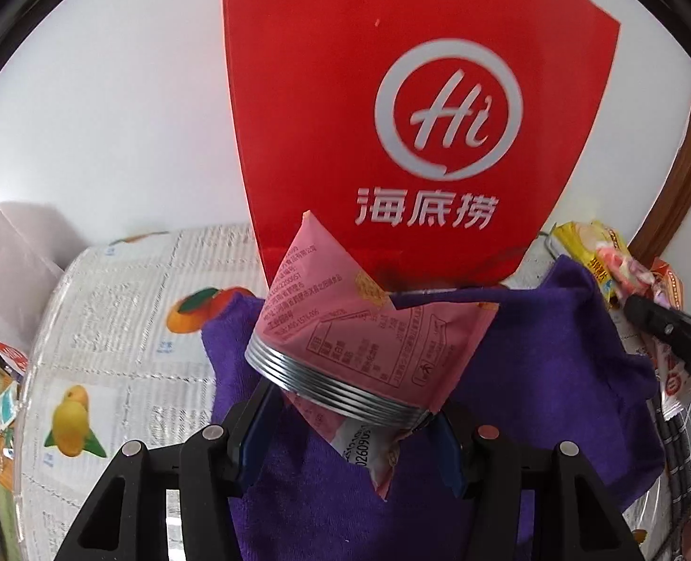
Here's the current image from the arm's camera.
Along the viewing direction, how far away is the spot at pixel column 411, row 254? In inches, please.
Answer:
8.0 in
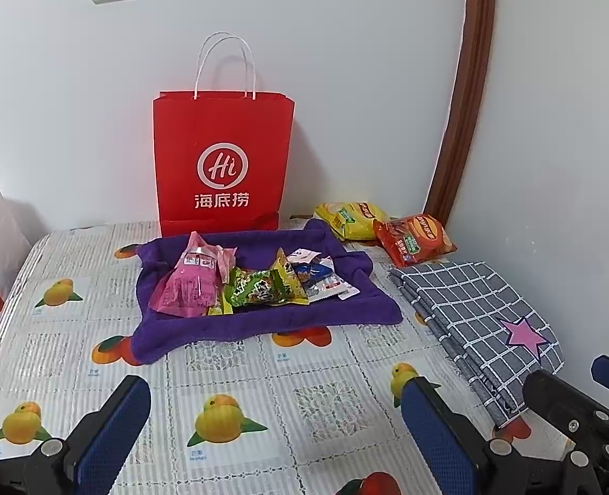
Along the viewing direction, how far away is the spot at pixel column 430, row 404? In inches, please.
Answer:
3.5 in
